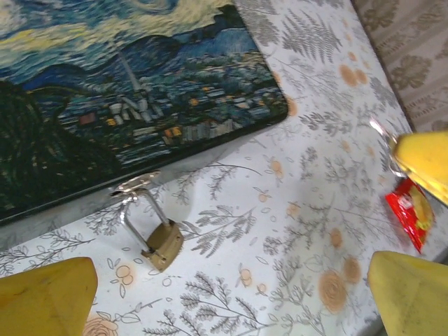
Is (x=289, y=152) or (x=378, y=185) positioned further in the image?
(x=378, y=185)

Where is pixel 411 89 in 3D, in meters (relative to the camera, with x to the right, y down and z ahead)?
(0.368, -0.156, 0.537)

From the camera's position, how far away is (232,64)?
0.587ft

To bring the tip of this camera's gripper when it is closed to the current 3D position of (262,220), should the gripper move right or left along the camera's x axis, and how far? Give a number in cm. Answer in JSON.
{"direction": "right", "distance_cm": 3.3}

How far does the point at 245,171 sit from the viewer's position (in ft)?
0.878

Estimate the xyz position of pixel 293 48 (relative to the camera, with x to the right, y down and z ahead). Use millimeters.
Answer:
(94, -168, 381)

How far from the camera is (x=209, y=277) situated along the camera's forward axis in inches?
8.47

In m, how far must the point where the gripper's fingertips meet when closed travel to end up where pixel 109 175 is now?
0.066

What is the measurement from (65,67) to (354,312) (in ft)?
1.072

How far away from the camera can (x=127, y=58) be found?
5.54 inches

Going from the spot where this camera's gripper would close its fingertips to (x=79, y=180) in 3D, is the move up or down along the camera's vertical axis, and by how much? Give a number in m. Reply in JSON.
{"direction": "up", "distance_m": 0.030}

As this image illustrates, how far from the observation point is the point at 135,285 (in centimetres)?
18.6

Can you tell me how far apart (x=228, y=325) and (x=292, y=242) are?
9.9 cm

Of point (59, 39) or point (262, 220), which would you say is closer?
point (59, 39)

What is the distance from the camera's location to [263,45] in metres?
0.347

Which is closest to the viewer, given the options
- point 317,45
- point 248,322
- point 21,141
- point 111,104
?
point 21,141

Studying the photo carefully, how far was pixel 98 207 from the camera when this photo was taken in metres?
0.170

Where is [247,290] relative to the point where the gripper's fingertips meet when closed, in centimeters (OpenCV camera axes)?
(1.5, 6.8, 13.4)

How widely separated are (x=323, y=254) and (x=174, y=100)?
22.9cm

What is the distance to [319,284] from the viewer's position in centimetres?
27.0

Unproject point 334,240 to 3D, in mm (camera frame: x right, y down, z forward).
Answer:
(120, 80, 301)

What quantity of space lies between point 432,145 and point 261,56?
0.122m

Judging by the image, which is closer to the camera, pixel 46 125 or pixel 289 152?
pixel 46 125

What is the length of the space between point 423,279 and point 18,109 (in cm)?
14.9

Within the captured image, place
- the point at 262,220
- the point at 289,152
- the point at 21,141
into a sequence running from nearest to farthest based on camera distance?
1. the point at 21,141
2. the point at 262,220
3. the point at 289,152

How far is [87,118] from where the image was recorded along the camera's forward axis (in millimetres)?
121

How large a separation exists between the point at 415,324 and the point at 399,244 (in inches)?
13.71
